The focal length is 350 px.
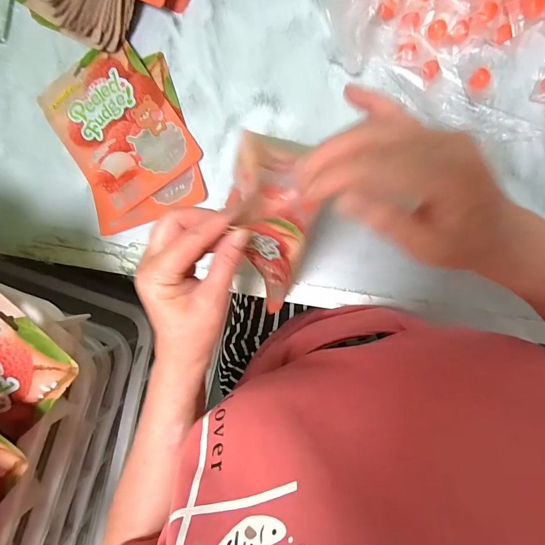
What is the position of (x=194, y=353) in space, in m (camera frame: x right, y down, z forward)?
(-0.062, 0.064, 0.276)

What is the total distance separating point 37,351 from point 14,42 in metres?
0.487

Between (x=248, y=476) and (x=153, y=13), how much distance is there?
0.556 metres

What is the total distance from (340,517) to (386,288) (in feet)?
0.967

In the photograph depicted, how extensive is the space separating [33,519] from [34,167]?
45.3cm

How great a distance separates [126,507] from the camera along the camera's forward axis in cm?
29.9

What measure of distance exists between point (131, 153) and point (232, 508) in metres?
0.443

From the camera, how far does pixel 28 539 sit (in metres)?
0.400

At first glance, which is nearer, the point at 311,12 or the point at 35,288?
the point at 311,12

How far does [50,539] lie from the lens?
17.89 inches

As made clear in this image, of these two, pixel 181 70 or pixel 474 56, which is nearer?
pixel 474 56

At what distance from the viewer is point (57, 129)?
48.7cm

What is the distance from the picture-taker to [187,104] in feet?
1.536

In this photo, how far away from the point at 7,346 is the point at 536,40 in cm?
64.2

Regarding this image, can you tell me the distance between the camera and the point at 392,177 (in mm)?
188

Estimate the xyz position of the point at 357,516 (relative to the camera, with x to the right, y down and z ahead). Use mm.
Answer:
(43, 123, 176)

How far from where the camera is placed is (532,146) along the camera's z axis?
1.321 ft

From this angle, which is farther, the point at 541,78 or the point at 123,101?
the point at 123,101

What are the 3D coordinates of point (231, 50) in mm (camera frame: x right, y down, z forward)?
(-54, -293, 459)

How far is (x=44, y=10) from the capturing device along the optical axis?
16.87 inches

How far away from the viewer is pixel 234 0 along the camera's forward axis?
0.459 metres

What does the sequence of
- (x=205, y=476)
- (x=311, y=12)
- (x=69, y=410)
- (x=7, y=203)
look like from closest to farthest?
(x=205, y=476)
(x=69, y=410)
(x=311, y=12)
(x=7, y=203)

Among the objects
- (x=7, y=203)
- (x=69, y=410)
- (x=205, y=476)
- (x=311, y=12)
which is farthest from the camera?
(x=7, y=203)
